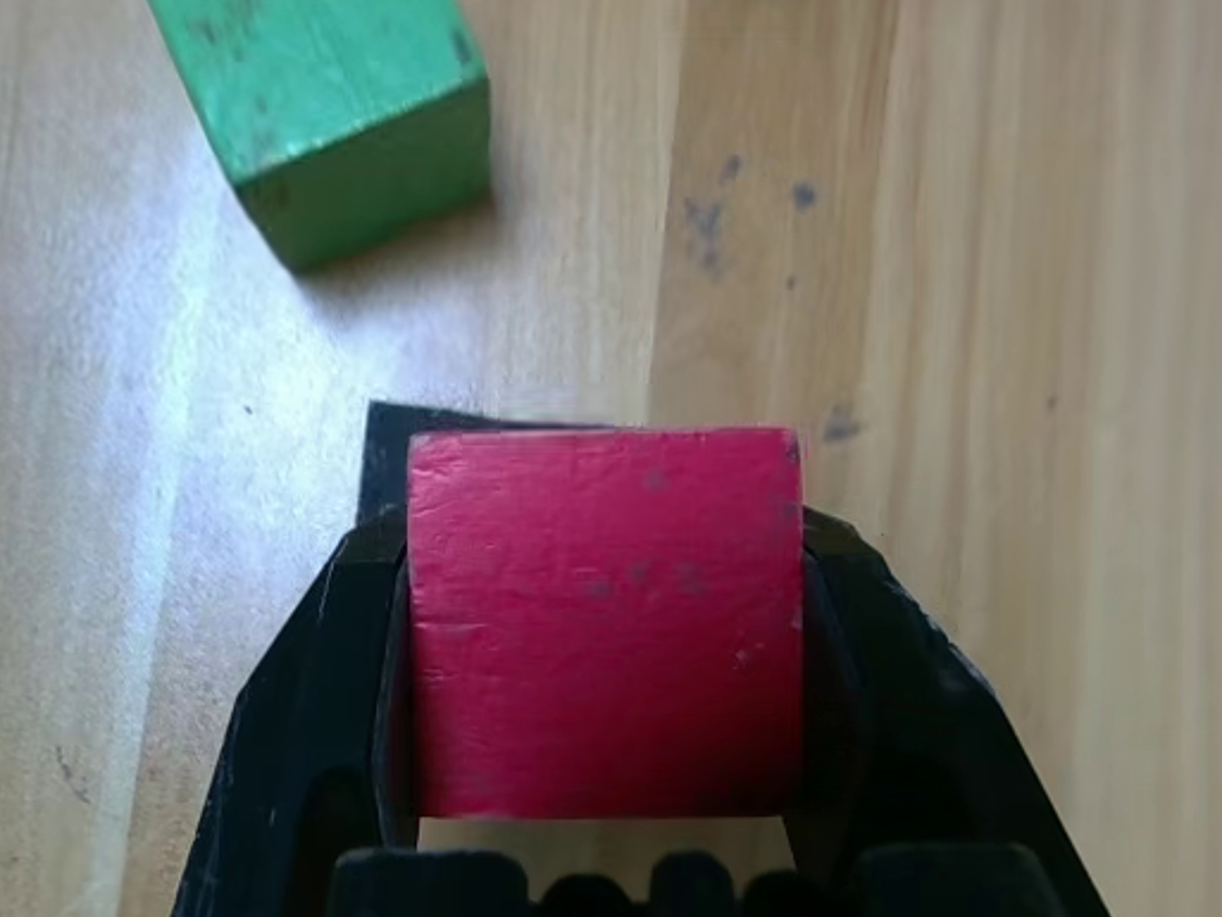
Prompt: Let me know whether the scuffed red cube at 606,622 exceeds 20 mm in width. Return JSON.
Response: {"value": true}

Prompt: How far back from the lens is the scuffed red cube at 606,622, in mm? Return JSON.
Response: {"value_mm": 94}

